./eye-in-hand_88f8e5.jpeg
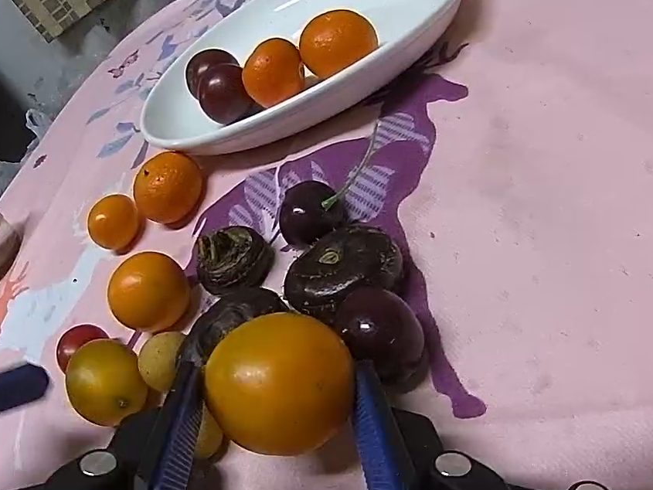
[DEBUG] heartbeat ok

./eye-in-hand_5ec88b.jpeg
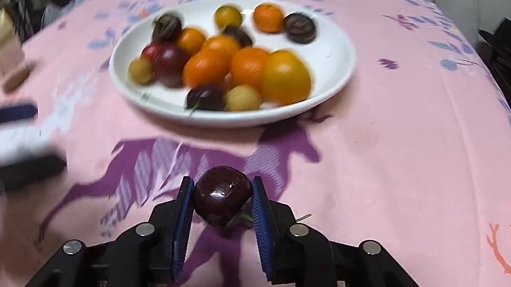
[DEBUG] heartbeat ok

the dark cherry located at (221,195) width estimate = 2.5 centimetres
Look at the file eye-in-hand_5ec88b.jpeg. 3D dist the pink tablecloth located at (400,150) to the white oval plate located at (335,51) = 13.3 centimetres
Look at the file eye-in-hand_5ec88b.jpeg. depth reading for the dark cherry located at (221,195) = 10.9 centimetres
